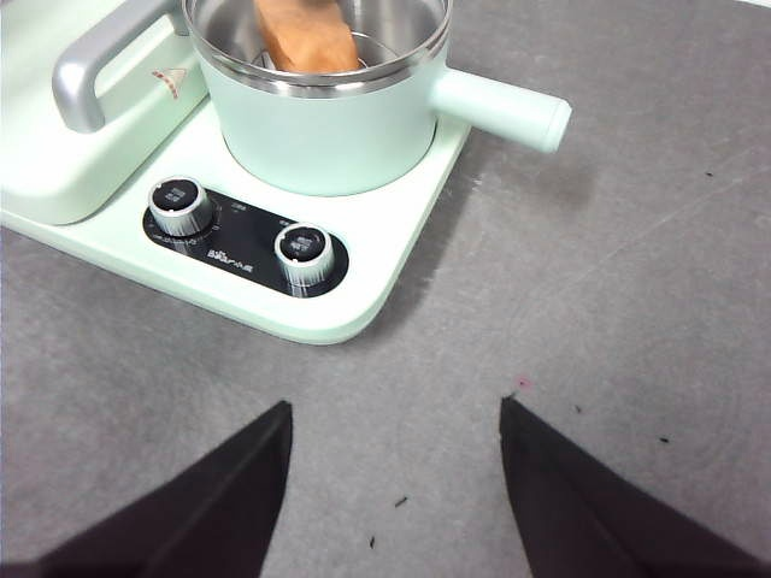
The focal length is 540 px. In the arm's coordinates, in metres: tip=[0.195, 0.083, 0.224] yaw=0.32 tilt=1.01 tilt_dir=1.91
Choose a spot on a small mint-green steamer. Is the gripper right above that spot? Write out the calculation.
Small mint-green steamer: pixel (343, 133)
Going straight down, the gripper lands at: (404, 575)
Offset right in the picture ≈ -0.033 m
Offset up in the picture ≈ 0.209 m
Picture right, in the arm's axes = (cos(yaw), sin(yaw)) = (cos(0.32), sin(0.32)) = (0.949, 0.315)
Picture up, in the arm's axes = (-sin(yaw), cos(yaw)) = (-0.315, 0.949)
Move = offset right × picture right + offset up × picture up = -0.033 × (0.949, 0.315) + 0.209 × (-0.315, 0.949) = (-0.097, 0.188) m
Goal = tip + move = (0.195, 0.083) + (-0.097, 0.188) = (0.098, 0.271) m
Length of the move = √((-0.097)² + 0.188²) = 0.212 m
Lined up (within 0.02 m)? 0.212 ≥ 0.02, so no
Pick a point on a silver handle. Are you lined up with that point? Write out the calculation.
Silver handle: pixel (76, 69)
Going straight down, the gripper lands at: (404, 575)
Offset right in the picture ≈ -0.187 m
Offset up in the picture ≈ 0.238 m
Picture right, in the arm's axes = (cos(yaw), sin(yaw)) = (cos(0.32), sin(0.32)) = (0.949, 0.315)
Picture up, in the arm's axes = (-sin(yaw), cos(yaw)) = (-0.315, 0.949)
Move = offset right × picture right + offset up × picture up = -0.187 × (0.949, 0.315) + 0.238 × (-0.315, 0.949) = (-0.252, 0.167) m
Goal = tip + move = (0.195, 0.083) + (-0.252, 0.167) = (-0.057, 0.250) m
Length of the move = √((-0.252)² + 0.167²) = 0.302 m
Lined up (within 0.02 m)? 0.302 ≥ 0.02, so no
